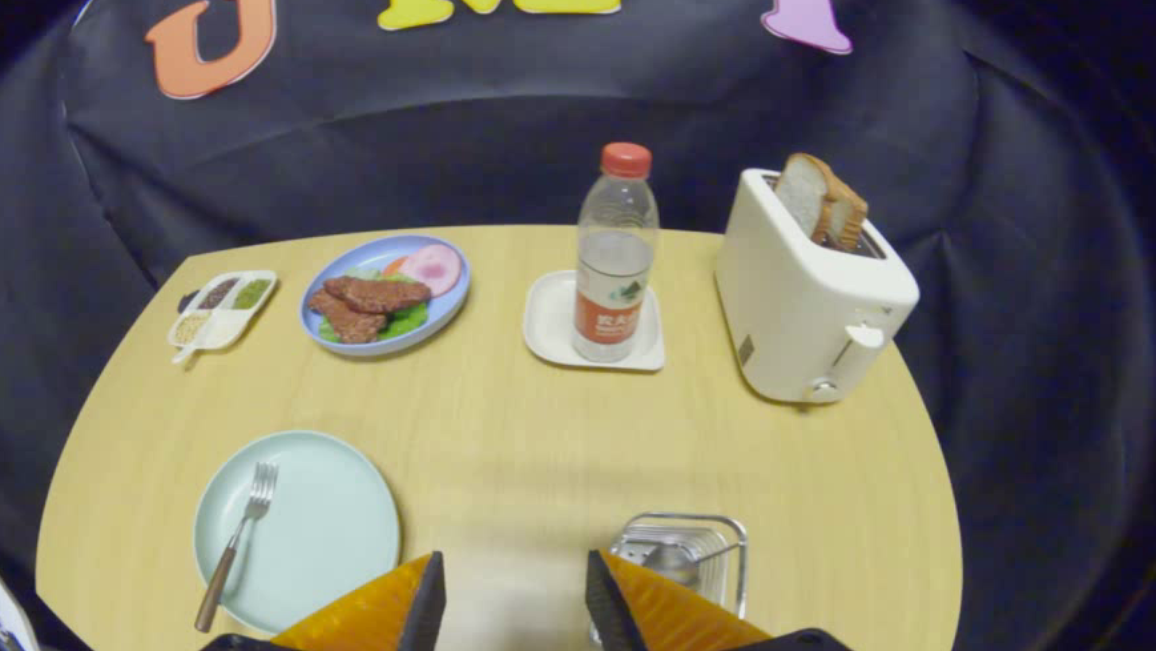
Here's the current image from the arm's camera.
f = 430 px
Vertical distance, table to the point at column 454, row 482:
0.0cm.
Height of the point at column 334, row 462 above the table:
1.5cm.
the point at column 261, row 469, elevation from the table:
1.6cm.
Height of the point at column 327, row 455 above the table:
1.7cm.
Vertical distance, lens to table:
33.8cm.
